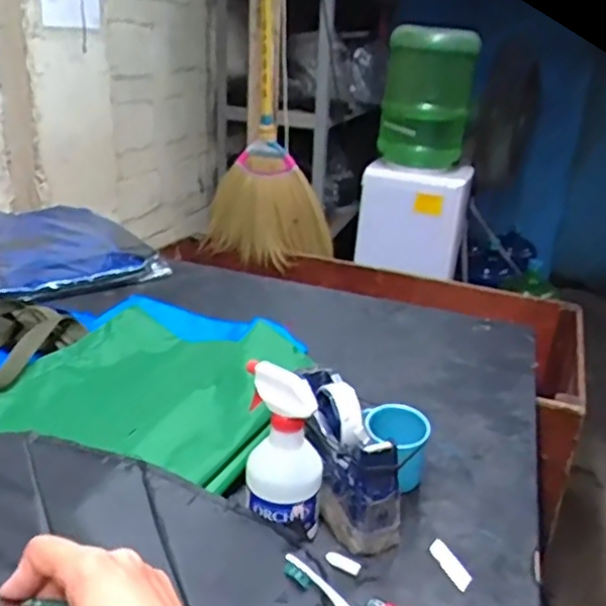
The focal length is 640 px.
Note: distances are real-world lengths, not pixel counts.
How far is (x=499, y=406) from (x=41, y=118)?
116.1 centimetres

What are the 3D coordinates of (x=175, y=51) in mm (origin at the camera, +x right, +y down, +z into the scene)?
(-412, -812, 2054)

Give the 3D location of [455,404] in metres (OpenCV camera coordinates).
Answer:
(0.223, 0.149, 0.937)

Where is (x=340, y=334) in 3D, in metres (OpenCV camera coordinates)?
(0.066, 0.055, 1.105)

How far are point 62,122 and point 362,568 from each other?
125.3 centimetres

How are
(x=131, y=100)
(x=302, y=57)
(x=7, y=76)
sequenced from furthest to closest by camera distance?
(x=302, y=57) → (x=131, y=100) → (x=7, y=76)

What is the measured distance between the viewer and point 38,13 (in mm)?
1383

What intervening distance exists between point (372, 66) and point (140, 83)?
3.717ft

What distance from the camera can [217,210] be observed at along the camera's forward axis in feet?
6.648

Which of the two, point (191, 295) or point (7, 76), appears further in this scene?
point (7, 76)

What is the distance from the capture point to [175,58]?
207.0 cm

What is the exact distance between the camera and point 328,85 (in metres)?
2.101

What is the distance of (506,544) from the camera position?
2.258ft

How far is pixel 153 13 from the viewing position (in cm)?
186.9

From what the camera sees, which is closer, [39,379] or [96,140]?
[39,379]

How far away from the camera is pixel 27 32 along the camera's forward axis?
1.371 meters

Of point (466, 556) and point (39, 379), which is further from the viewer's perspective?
point (39, 379)

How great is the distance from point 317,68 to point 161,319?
4.426ft

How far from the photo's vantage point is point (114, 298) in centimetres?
122.5

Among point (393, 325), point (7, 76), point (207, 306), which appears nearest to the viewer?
point (393, 325)

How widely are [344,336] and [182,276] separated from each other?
1.252 feet

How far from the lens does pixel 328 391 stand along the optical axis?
2.389 ft

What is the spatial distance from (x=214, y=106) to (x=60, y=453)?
1.862 metres
